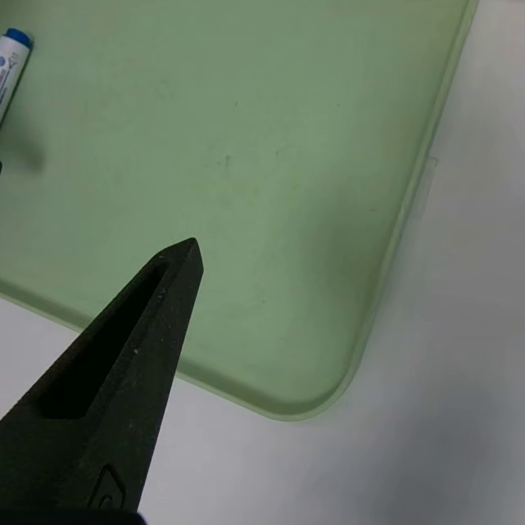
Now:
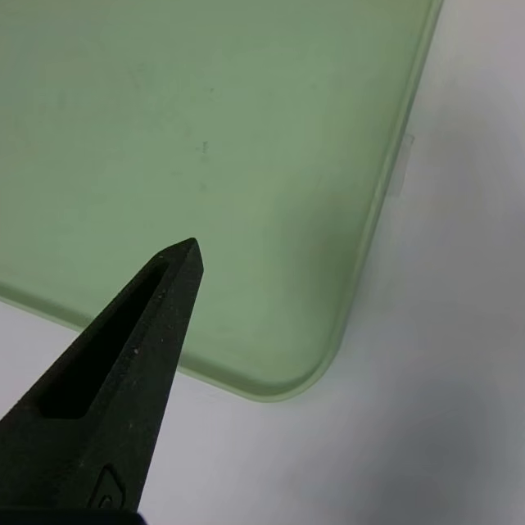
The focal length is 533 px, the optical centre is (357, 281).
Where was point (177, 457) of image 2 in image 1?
[199, 465]
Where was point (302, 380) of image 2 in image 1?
[324, 393]
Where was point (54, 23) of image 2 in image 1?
[79, 30]
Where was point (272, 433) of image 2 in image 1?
[294, 445]
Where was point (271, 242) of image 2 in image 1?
[295, 255]
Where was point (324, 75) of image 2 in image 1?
[349, 89]
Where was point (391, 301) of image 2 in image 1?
[414, 317]
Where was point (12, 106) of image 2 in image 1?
[37, 113]
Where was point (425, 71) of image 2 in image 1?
[451, 87]
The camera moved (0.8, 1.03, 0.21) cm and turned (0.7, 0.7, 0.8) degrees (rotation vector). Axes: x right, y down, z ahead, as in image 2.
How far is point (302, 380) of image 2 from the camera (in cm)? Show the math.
Same point in image 1: (324, 393)
Lens distortion: small
With the camera's turn undone = (324, 393) rotated by (-0.7, -0.7, -0.8) degrees = (319, 400)
Shift in y = 400 − 380 = 20 px
Pixels from centre = 400 − 281 = 119 px
Depth = (focal length × move down − pixels from centre × move ahead) / shift = (533 × 1.03 − 119 × 0.21) / 20 = (548.99 − 24.99) / 20 = 524 / 20 = 26.2 cm
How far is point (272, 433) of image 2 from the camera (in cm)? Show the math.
Same point in image 1: (294, 445)
Lens distortion: small
With the camera's turn undone = (294, 445) rotated by (-0.7, -0.7, -0.8) degrees = (289, 453)
Shift in y = 453 − 433 = 20 px
Pixels from centre = 453 − 281 = 172 px
Depth = (focal length × move down − pixels from centre × move ahead) / shift = (533 × 1.03 − 172 × 0.21) / 20 = (548.99 − 36.12) / 20 = 512.87 / 20 = 25.6 cm
